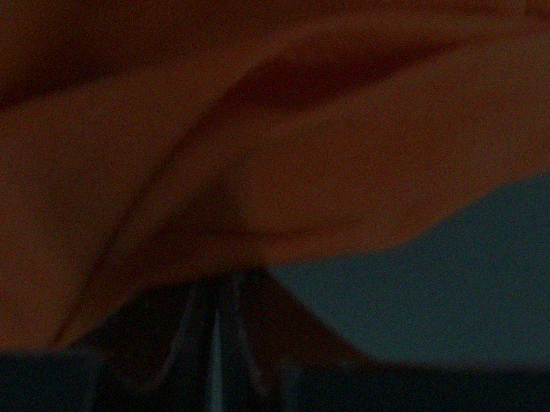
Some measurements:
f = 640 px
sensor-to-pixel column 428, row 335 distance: 17.4 cm
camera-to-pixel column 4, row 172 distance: 12.3 cm
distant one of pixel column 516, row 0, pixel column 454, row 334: Pixel column 454, row 334
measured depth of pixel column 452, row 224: 16.1 cm
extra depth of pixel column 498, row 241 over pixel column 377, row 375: 13.1 cm
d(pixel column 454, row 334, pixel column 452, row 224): 3.3 cm
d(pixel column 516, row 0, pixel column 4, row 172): 10.8 cm
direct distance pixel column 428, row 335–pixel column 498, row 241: 3.1 cm
